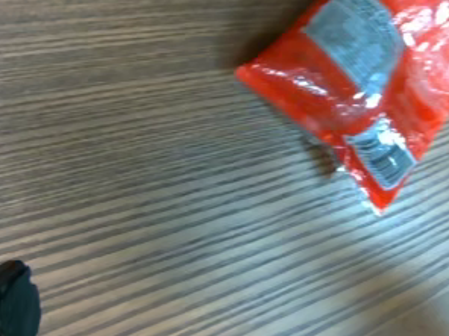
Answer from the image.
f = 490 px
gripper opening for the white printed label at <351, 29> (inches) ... 1.5
